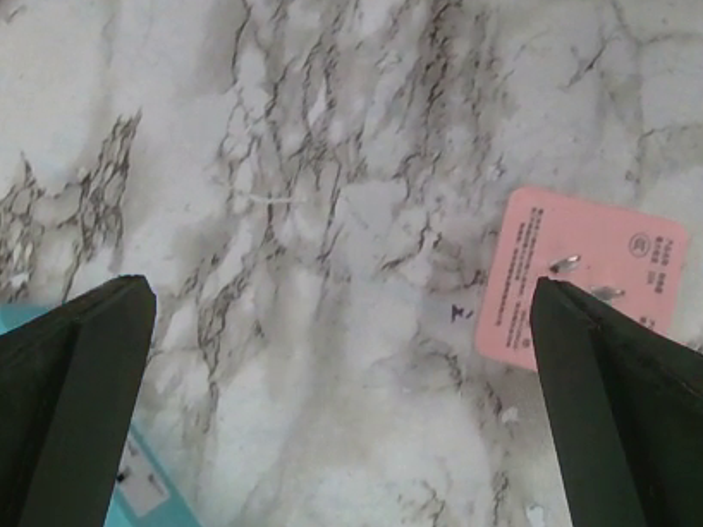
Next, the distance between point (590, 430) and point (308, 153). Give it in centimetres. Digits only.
20.7

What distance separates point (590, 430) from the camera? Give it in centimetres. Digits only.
11.4

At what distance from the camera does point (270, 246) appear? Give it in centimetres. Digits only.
29.6

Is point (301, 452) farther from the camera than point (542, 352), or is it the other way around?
point (301, 452)

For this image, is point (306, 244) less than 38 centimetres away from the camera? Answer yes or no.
yes

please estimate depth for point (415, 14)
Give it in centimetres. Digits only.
29.7

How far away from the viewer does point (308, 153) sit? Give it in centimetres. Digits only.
29.7

